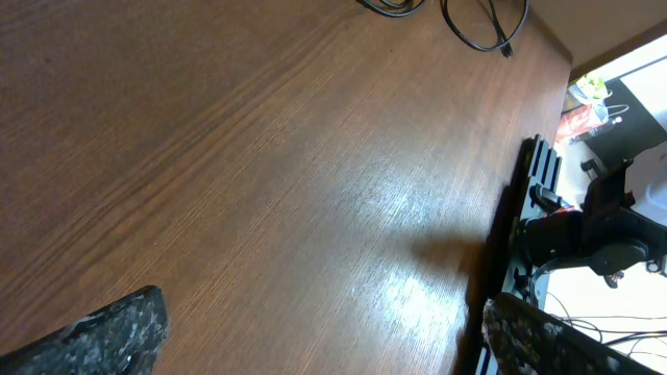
Q1. What's the distance to the spot at pixel [282, 117] from the camera position? A rough figure will do.
A1. 34 centimeters

Q2. Is the spot at pixel [421, 293] less than 20 centimeters from the camera? Reply YES or NO.
A2. NO

Q3. Using depth, how far is the spot at pixel [282, 117] from the spot at pixel [570, 352]? A rough figure will do.
A3. 31 centimeters

Q4. How long would a straight line from the spot at pixel [59, 142] to the spot at pixel [67, 61] be? A rough figure will do.
A4. 7 centimeters

Q5. What's the range from the camera to the spot at pixel [67, 61]? A rough figure will do.
A5. 27 centimeters

Q6. The spot at pixel [59, 142] vs the spot at pixel [570, 352]: how much deeper into the scene is the first? A rough figure will do.
A6. 18 centimeters

